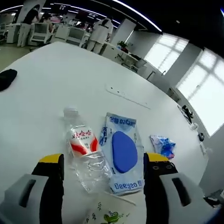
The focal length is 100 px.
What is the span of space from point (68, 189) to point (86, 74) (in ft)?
1.426

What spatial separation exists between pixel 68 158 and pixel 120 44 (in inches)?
150.31

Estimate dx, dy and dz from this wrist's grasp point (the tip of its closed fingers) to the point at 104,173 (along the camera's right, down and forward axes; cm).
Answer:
(0.2, 5.3, 1.5)

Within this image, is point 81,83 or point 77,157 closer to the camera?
point 77,157

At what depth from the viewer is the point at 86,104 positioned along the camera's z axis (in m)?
0.290

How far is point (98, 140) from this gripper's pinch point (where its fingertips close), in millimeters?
104

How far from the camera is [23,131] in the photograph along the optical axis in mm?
136

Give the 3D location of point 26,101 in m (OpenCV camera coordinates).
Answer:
(-0.215, -0.026, 0.177)

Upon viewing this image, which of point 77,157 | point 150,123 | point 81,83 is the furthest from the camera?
point 150,123

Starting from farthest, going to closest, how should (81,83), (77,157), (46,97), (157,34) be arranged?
(157,34) > (81,83) > (46,97) > (77,157)

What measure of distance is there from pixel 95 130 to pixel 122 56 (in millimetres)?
3463

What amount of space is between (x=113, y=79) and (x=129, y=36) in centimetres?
627.4

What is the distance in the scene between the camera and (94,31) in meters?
1.832

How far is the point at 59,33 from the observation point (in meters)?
3.028

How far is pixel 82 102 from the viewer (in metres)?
0.286

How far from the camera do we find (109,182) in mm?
157

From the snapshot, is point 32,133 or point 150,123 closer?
point 32,133

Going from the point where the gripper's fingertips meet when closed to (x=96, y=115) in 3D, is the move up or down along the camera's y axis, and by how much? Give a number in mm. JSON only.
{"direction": "up", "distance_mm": 38}

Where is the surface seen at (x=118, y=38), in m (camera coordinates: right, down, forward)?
(0.487, -4.226, 4.517)

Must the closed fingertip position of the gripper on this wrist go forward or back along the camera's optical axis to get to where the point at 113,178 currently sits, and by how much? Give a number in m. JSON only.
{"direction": "forward", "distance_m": 0.043}

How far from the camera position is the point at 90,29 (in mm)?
1987

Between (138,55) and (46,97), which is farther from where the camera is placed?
(138,55)

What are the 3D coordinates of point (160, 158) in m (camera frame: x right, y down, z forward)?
(0.052, 0.049, 0.087)

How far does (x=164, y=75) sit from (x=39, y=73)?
3651 mm

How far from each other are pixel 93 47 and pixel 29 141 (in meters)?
2.745

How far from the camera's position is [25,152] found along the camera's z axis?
0.117 m

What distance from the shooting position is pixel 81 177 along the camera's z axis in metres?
0.144
